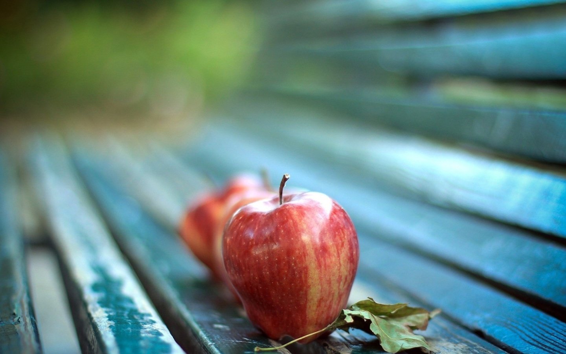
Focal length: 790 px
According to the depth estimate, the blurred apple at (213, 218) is 57 centimetres from the camera.
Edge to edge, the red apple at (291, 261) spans 7 centimetres.
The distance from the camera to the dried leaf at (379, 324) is 43 centimetres.
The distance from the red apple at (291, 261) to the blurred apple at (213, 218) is 15 centimetres.
